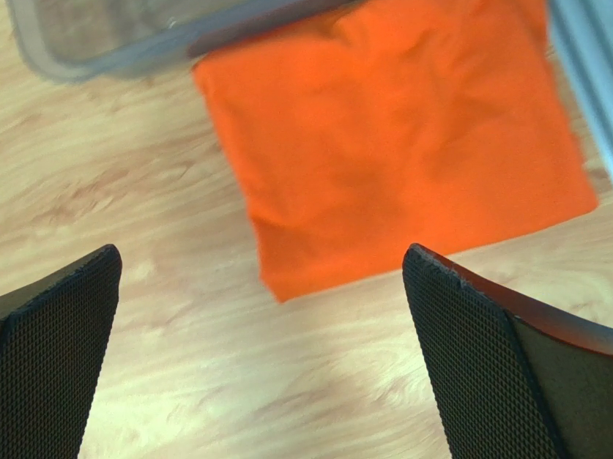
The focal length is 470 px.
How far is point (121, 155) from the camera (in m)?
0.397
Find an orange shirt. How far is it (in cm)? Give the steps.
Pixel: (398, 140)
Edges: (237, 180), (554, 73)
Size in the image = sqrt((554 - 237)^2 + (180 - 73)^2) = 335 px
Physical size: about 23.3 cm
Depth = focal length * physical size / size in the image = 470 * 23.3 / 335 = 32.7 cm
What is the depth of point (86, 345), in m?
0.118
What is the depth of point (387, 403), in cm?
34.2
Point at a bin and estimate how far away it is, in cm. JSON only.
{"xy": [29, 25], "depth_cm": 32.2}
